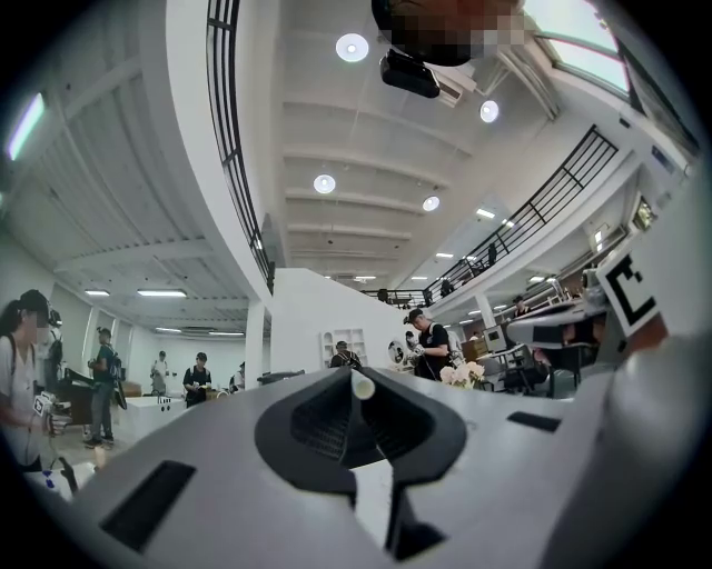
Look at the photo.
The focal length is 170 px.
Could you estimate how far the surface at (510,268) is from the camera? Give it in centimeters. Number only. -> 388.6
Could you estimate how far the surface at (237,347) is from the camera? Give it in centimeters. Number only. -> 538.5
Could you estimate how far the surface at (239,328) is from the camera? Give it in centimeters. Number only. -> 499.8
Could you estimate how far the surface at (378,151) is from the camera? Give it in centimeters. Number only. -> 434.9
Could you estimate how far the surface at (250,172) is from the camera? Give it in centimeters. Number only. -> 273.1
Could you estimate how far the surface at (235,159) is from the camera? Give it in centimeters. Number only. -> 169.1
